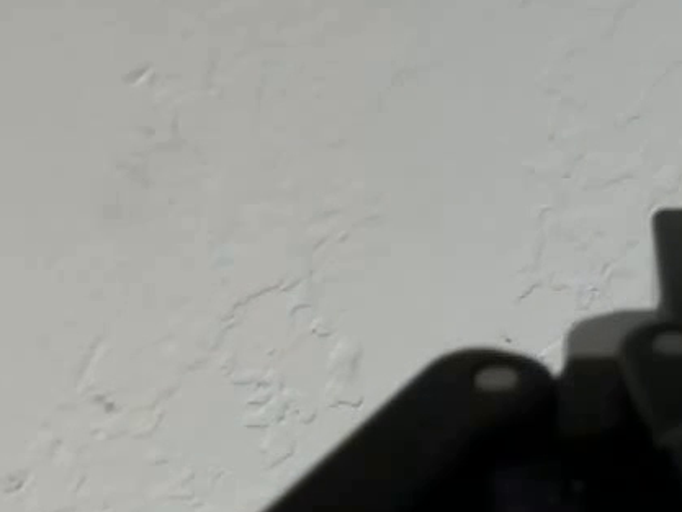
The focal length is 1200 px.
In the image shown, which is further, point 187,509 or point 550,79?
point 550,79

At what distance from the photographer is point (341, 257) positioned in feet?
1.042

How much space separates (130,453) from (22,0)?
10.6 centimetres

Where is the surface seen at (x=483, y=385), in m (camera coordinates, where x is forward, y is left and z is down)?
(0.117, -0.014, 0.012)

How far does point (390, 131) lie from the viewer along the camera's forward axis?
1.043ft

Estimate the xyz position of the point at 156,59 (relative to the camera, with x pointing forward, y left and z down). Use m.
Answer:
(0.291, 0.042, -0.046)

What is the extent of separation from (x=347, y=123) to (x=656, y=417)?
0.211 meters

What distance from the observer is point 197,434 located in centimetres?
30.9

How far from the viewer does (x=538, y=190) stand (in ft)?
1.112

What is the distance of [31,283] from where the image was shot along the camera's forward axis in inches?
11.35

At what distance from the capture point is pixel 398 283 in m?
0.325

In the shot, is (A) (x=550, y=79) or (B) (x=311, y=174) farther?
(A) (x=550, y=79)

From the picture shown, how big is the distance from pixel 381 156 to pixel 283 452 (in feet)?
0.257

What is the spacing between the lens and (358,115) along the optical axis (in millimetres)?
313

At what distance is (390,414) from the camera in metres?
0.116

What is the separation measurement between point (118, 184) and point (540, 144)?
0.115 meters

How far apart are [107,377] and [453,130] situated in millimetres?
105

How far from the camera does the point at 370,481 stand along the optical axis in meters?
0.106

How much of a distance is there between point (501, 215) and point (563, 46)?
0.170ft

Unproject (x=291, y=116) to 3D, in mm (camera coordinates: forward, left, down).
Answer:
(307, 12, -35)
